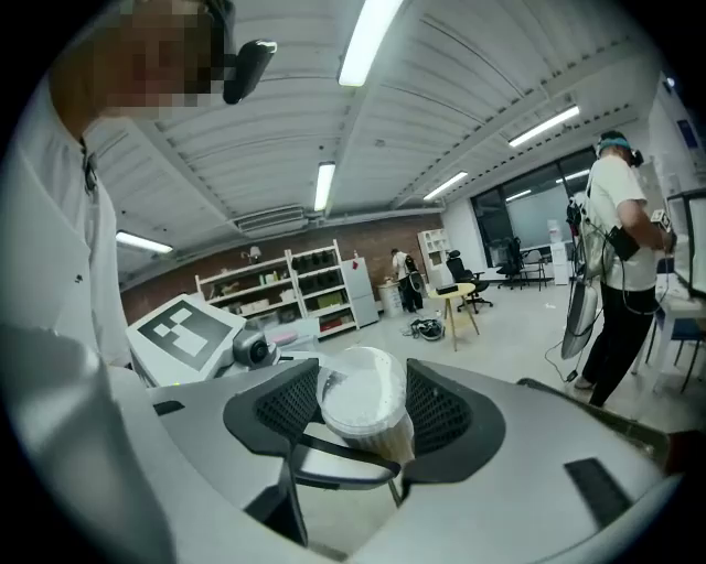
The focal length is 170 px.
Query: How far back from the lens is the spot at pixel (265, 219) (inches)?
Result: 117.8 inches
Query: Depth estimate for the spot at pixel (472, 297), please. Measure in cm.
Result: 282.7 centimeters
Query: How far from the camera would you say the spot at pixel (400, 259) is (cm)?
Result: 365.1 centimeters
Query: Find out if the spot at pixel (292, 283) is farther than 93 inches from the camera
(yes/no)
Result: yes
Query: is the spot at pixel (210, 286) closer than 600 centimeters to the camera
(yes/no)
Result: yes
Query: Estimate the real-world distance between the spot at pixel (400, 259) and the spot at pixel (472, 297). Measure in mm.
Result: 1685 millimeters
